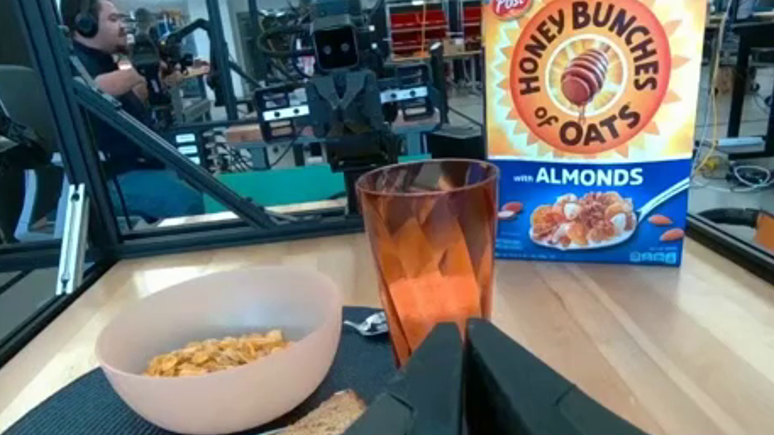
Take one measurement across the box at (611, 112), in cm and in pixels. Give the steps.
True size ≈ 19.0 cm
Opposite edges: (486, 112), (695, 112)
Apparent size = 695 − 486 = 209 px
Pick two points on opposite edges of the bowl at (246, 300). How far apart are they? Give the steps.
True size ≈ 14.3 cm
Opposite edges: (116, 389), (340, 314)
Apparent size = √((340 − 116)² + (389 − 314)²) = 236 px
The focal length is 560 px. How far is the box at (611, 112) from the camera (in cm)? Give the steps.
Depth = focal length × true size ÷ apparent size = 560 × 19.0 ÷ 209 = 50.9 cm
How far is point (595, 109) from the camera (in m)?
0.515
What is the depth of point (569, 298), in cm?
51.6
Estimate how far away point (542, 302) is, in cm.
51.4
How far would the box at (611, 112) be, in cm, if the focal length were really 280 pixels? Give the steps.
Depth = focal length × true size ÷ apparent size = 280 × 19.0 ÷ 209 = 25.5 cm
